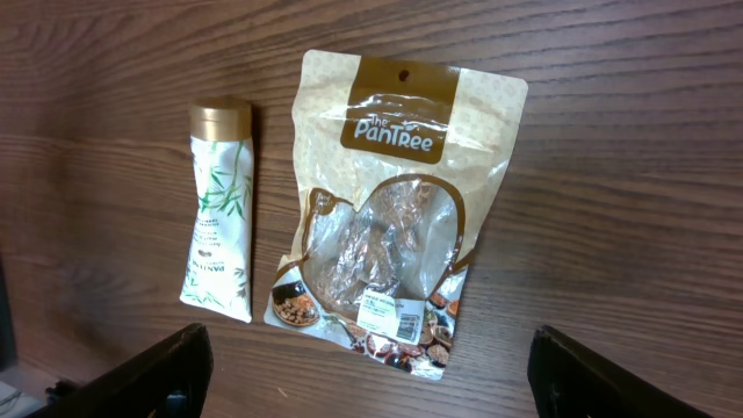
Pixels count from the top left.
Pick the one farther from the gripper's fingertips: the gold cap located at (221, 114) or the brown PanTree pouch?

the gold cap

Is the small white label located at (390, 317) situated within 42 cm of the tips of the gripper's fingers, straight-line?

yes

